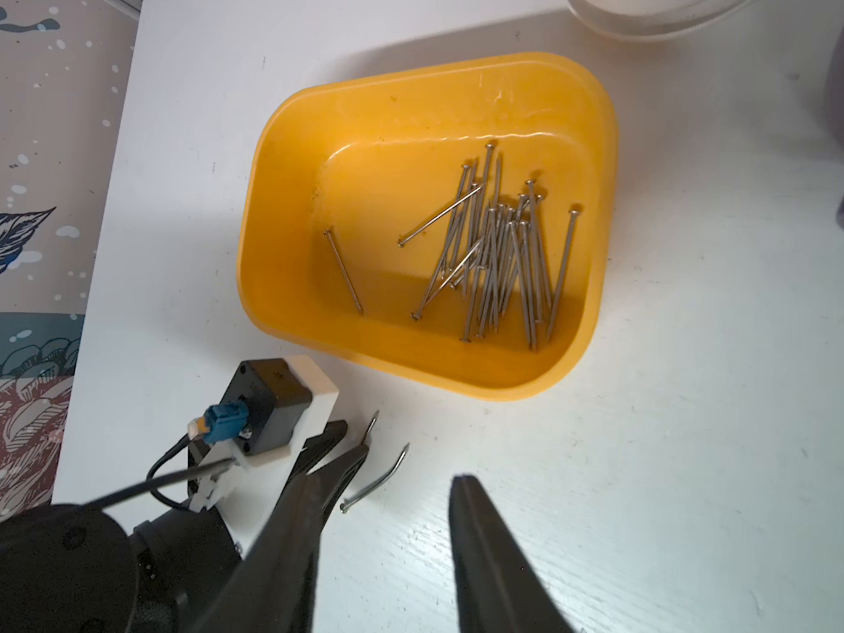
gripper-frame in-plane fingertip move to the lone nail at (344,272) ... 3 cm to the left / 7 cm down
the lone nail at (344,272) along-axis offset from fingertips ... 23 cm
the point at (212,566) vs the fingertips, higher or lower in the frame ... lower
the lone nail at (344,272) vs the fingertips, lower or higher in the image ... higher
